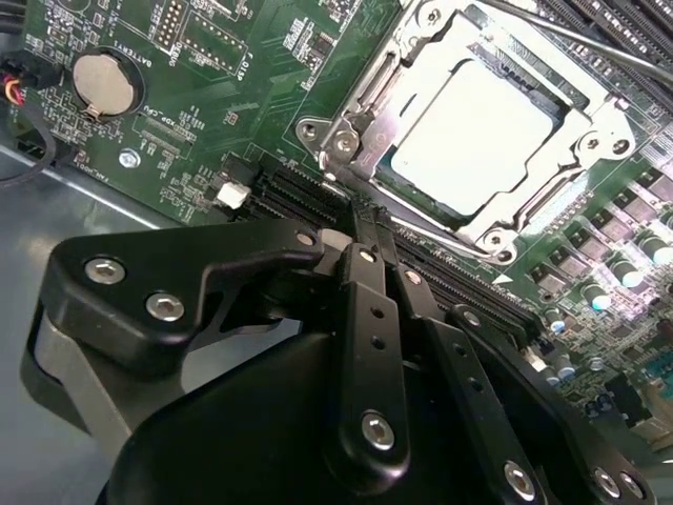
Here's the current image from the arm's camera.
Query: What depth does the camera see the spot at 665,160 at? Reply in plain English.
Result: The distance between the lens and the spot at 665,160 is 14.6 centimetres.
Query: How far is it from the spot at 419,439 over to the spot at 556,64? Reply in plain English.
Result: The distance separating the spot at 419,439 and the spot at 556,64 is roughly 12.1 centimetres.
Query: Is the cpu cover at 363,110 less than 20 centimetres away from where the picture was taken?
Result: yes
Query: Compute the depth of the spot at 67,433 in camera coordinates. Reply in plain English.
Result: As far as I can tell, the spot at 67,433 is 24.5 centimetres from the camera.
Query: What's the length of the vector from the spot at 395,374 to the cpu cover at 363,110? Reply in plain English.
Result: The direct distance between the spot at 395,374 and the cpu cover at 363,110 works out to 9.2 centimetres.
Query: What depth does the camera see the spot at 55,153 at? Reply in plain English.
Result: The image puts the spot at 55,153 at a depth of 14.2 centimetres.
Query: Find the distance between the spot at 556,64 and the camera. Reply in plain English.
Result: The spot at 556,64 sits 13.0 centimetres from the camera.
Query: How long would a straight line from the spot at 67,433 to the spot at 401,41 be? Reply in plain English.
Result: The spot at 67,433 and the spot at 401,41 sit about 27.5 centimetres from each other.
